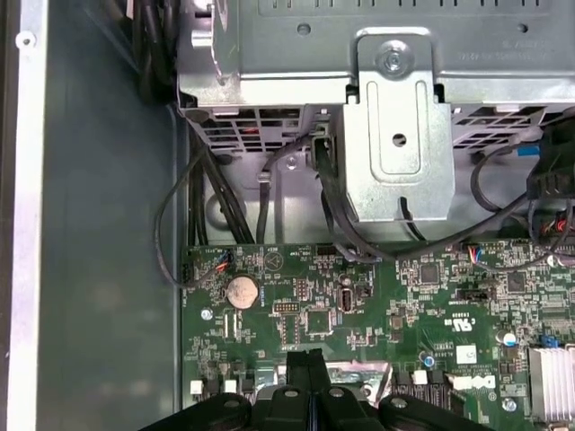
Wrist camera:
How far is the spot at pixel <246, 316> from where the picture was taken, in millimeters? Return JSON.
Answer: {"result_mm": 231}
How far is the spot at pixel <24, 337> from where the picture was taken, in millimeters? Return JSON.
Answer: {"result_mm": 89}
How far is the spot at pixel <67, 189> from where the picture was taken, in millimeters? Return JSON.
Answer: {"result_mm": 113}
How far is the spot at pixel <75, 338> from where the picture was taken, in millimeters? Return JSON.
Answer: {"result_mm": 115}
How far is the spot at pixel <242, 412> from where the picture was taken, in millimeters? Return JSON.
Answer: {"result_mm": 100}
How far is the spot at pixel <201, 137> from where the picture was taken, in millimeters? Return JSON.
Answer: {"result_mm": 208}
